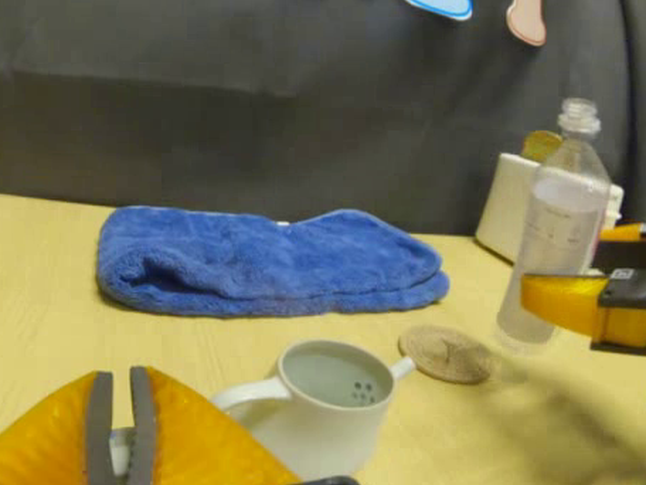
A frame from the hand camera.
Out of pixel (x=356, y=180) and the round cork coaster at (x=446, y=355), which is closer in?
The round cork coaster at (x=446, y=355).
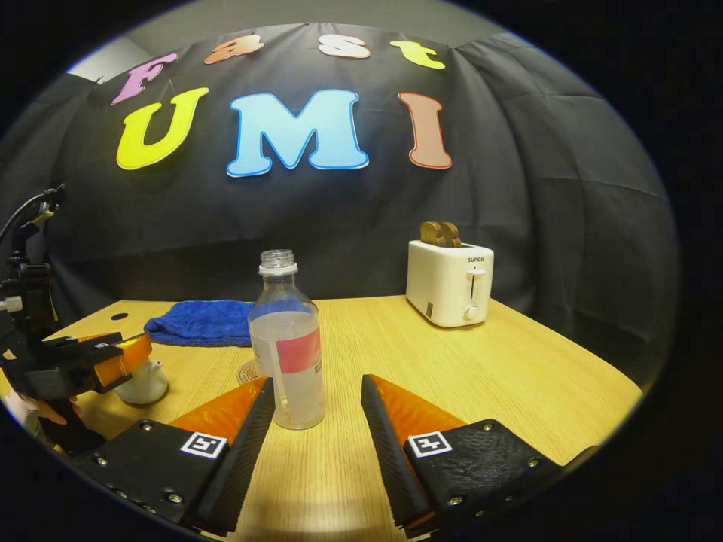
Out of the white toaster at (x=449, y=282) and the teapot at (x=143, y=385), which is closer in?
The teapot.
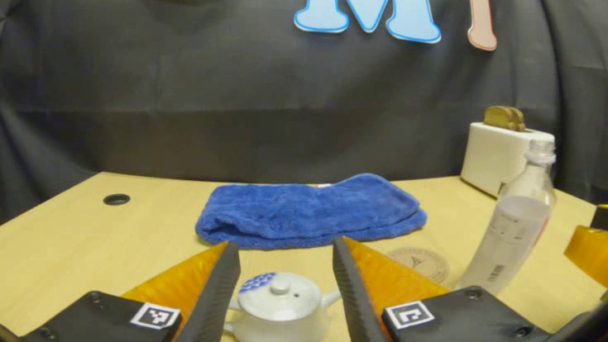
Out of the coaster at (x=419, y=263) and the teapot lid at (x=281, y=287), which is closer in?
The teapot lid.
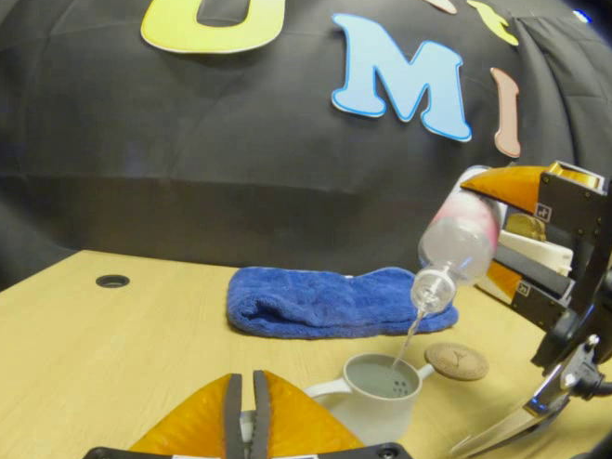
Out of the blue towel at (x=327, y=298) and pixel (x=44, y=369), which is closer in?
Pixel (x=44, y=369).
